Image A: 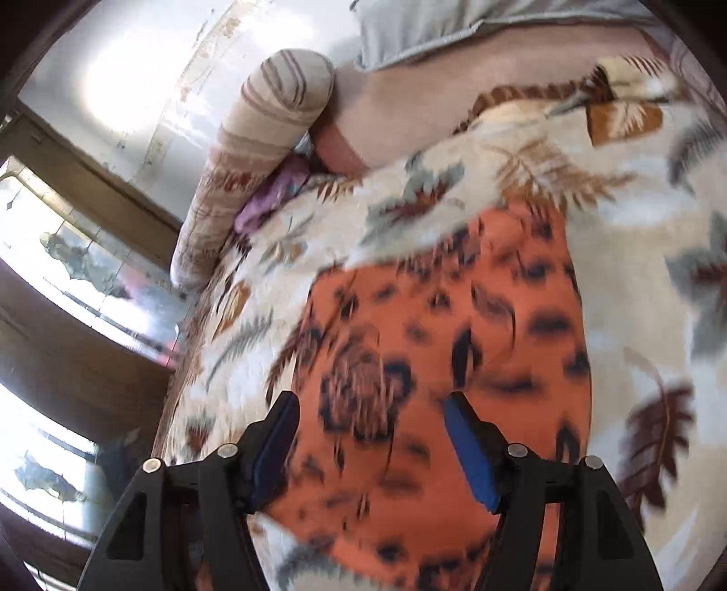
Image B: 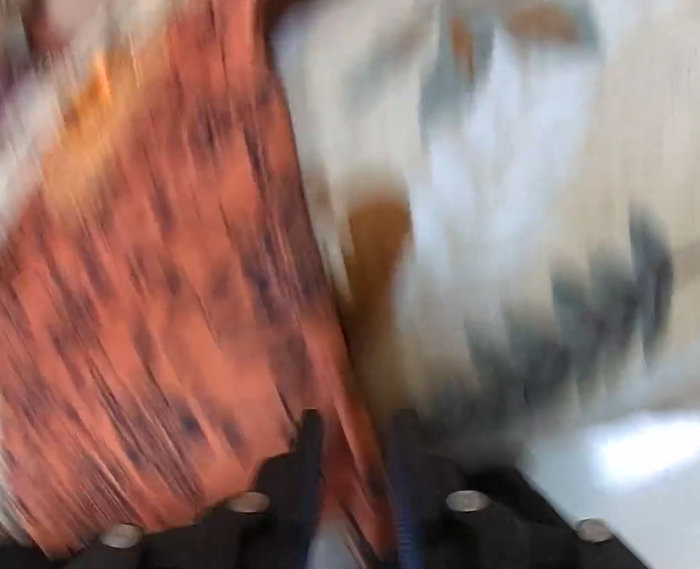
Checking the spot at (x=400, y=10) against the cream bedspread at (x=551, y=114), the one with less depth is the cream bedspread at (x=551, y=114).
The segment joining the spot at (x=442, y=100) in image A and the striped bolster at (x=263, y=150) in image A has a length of 11.4 inches.
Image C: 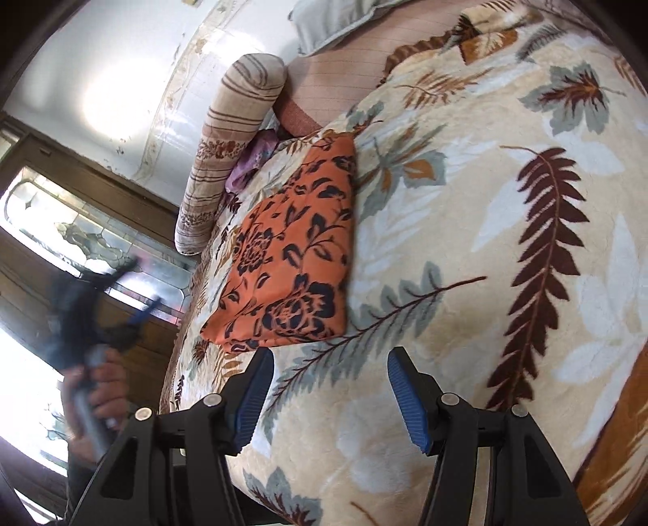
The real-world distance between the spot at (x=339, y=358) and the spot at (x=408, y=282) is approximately 3.2 inches.
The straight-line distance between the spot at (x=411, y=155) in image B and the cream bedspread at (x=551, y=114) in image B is 2.7 inches.
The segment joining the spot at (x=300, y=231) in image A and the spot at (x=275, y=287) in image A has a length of 4.5 inches.
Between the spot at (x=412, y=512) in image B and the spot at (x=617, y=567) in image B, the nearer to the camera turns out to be the spot at (x=617, y=567) in image B.
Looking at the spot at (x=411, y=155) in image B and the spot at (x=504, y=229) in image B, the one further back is the spot at (x=411, y=155) in image B.
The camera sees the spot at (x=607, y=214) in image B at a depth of 5.8 inches.
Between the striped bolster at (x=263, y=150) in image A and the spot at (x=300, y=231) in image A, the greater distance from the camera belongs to the spot at (x=300, y=231) in image A.
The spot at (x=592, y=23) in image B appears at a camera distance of 6.3 inches.
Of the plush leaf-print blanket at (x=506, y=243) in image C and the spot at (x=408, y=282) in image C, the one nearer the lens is the plush leaf-print blanket at (x=506, y=243) in image C.
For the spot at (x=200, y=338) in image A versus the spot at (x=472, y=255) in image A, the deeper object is the spot at (x=200, y=338) in image A.
